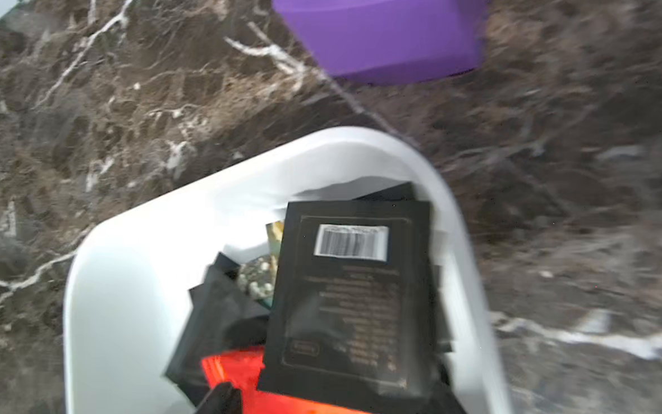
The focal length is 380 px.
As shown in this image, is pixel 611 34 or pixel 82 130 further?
pixel 82 130

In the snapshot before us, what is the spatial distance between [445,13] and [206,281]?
0.639 ft

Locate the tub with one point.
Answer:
(94, 330)

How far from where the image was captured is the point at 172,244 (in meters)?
0.241

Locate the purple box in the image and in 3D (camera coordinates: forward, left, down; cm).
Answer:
(372, 26), at (16.3, -1.8, -7.5)

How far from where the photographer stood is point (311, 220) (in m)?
0.186

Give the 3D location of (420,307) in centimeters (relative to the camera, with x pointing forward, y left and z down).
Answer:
(16.1, -3.7, 3.8)

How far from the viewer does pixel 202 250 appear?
9.88 inches

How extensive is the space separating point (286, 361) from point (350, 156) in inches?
3.63

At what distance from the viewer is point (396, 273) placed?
167mm

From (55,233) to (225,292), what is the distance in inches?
9.81

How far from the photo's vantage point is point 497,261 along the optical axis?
0.184 meters

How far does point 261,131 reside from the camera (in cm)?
25.4

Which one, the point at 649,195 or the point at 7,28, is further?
the point at 7,28

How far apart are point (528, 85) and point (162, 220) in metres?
0.202

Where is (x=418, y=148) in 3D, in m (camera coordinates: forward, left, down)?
(0.204, -0.047, -0.030)

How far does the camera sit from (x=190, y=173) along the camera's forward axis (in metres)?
0.284

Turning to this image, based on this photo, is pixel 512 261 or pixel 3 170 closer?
pixel 512 261

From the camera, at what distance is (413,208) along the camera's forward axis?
0.168m
